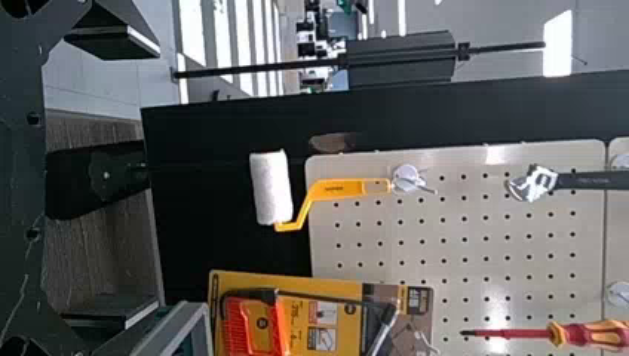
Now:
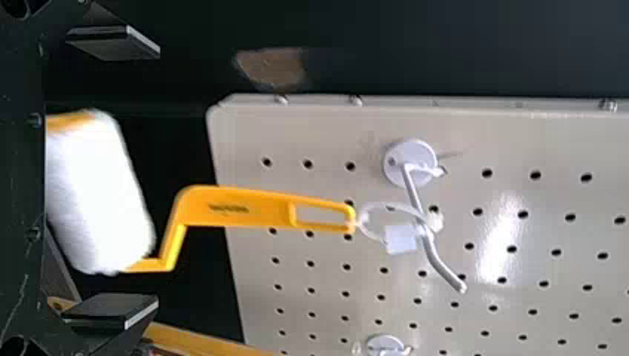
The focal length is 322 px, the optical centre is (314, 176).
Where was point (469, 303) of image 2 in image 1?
[451, 258]
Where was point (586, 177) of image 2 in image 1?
[485, 175]
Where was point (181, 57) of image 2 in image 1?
[281, 140]
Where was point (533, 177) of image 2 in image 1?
[462, 177]
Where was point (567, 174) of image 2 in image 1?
[477, 174]
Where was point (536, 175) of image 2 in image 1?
[463, 177]
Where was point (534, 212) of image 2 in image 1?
[469, 196]
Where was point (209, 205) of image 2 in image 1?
[325, 188]
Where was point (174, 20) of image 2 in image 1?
[279, 123]
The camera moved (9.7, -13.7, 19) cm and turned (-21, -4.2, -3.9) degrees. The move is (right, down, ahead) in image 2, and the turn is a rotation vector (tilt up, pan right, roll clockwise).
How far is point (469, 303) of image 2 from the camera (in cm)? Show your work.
In image 1: (451, 258)
Lens distortion: small
Without the rotation = (451, 258) rotated by (21, 4.2, 3.9) degrees = (473, 149)
Parallax in y = 149 - 303 = -154 px
Pixels from centre = 149 - 176 = -27 px
Depth = (focal length * move down - pixels from centre * move ahead) / parallax = (322 * (-13.7) - (-27) * 19) / (-154) = (-4411.4 - (-513)) / (-154) = -3898.4 / (-154) = 25.3 cm
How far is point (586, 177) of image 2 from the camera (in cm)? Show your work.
In image 1: (485, 175)
Lens distortion: small
Without the rotation = (485, 175) rotated by (21, 4.2, 3.9) degrees = (534, 63)
Parallax in y = 63 - 177 = -114 px
Pixels from centre = 63 - 176 = -113 px
Depth = (focal length * move down - pixels from centre * move ahead) / parallax = (322 * (-13.7) - (-113) * 19) / (-114) = (-4411.4 - (-2147)) / (-114) = -2264.4 / (-114) = 19.9 cm
